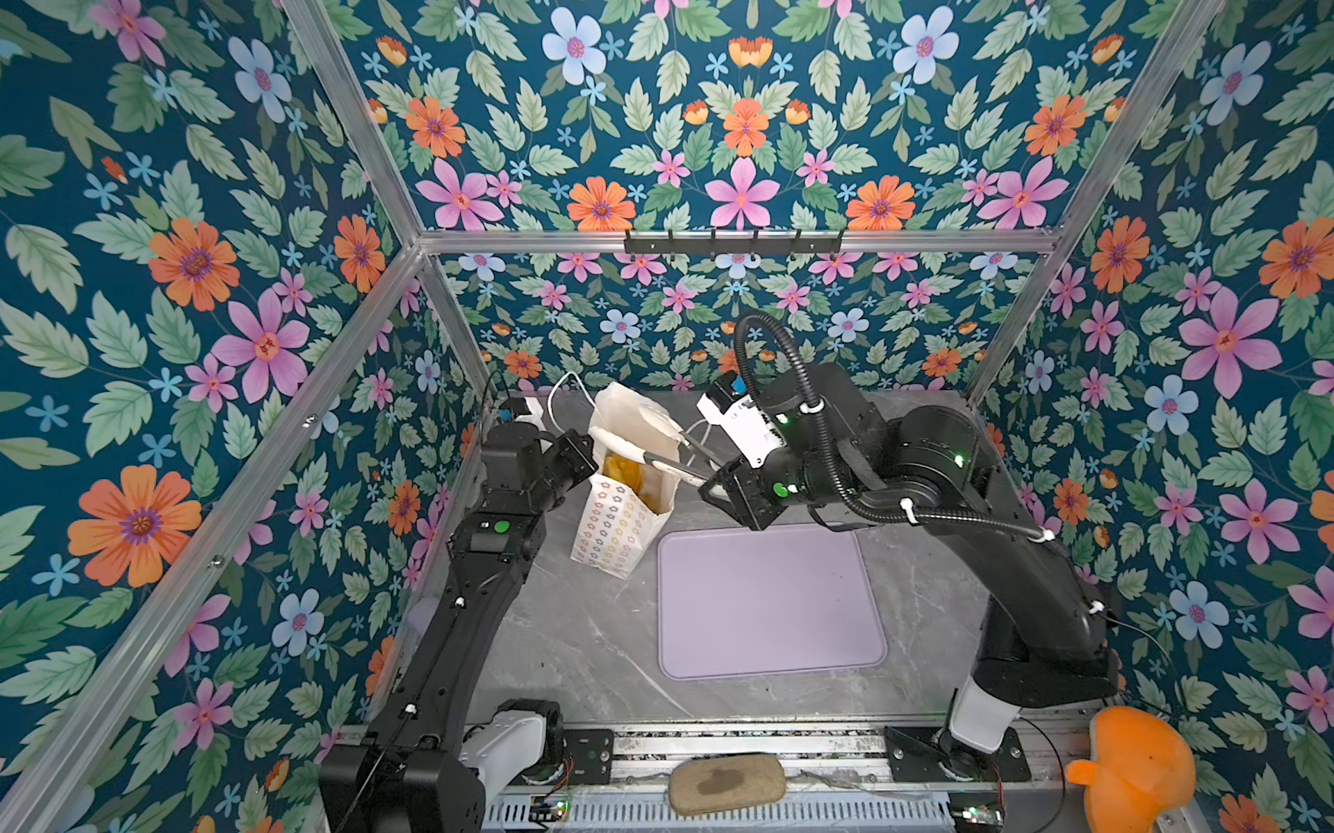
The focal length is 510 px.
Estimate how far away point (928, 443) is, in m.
0.368
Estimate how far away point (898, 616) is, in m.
0.897
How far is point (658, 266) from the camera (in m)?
1.007
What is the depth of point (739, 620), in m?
0.886
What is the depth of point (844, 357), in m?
1.195
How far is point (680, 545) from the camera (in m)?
0.976
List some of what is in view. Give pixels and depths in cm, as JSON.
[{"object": "lilac silicone mat", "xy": [763, 599], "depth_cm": 90.8}]
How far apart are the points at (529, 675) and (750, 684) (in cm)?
36.6
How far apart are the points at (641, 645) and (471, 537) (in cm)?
43.6
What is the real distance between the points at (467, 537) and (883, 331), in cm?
94.9
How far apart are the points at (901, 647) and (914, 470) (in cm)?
62.7
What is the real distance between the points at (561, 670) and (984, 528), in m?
0.723
